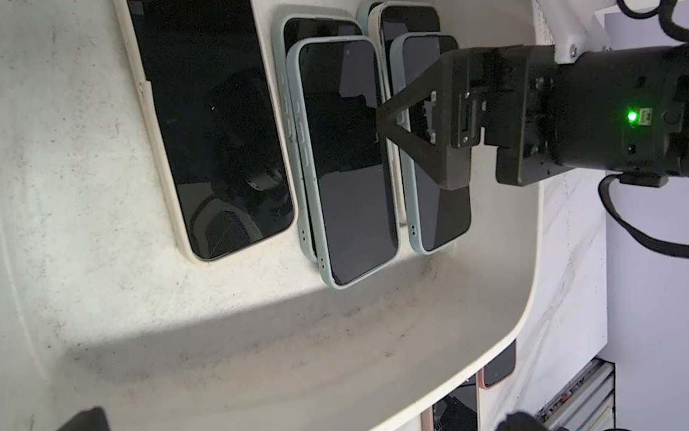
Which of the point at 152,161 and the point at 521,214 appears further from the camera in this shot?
the point at 521,214

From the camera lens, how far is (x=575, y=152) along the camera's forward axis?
0.22 metres

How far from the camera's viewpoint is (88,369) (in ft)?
0.61

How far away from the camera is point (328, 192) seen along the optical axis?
0.859 ft

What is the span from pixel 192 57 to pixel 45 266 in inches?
4.71

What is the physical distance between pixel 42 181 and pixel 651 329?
83.0cm

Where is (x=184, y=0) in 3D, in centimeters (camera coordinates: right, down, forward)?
(-8.4, -10.5, 20.1)

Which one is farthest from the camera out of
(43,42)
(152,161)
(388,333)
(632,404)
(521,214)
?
(632,404)

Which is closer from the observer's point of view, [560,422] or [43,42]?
[43,42]

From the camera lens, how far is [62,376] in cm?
17.4

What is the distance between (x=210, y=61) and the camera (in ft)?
0.70

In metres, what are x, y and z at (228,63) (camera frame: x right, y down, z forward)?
(-0.066, -0.080, 0.219)

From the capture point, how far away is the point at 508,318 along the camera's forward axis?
0.32 metres

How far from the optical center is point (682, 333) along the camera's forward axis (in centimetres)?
66.3

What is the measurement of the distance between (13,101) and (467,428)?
43.4 cm

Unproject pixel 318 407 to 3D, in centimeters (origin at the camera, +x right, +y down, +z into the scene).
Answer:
(-1.5, 9.8, 22.0)

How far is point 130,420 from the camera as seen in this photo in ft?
0.61

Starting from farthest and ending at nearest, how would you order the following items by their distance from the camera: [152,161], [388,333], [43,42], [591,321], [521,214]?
[591,321]
[521,214]
[388,333]
[152,161]
[43,42]

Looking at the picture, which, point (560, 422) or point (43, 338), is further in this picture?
point (560, 422)

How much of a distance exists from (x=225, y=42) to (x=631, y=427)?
863 mm

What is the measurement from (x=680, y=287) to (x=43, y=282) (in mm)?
803

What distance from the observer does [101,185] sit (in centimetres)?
18.7

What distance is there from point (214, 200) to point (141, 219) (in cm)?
3.8
